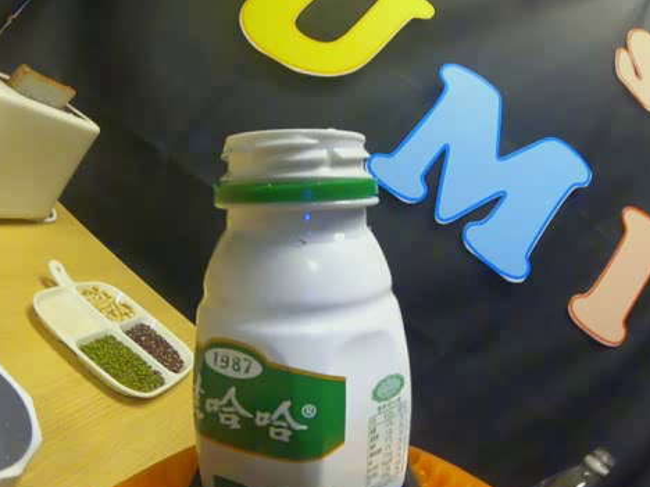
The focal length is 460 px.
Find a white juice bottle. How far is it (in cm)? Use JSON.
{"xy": [303, 365], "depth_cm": 9.2}
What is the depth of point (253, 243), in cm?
9.7
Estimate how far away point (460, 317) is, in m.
0.789
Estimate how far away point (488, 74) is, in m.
0.776
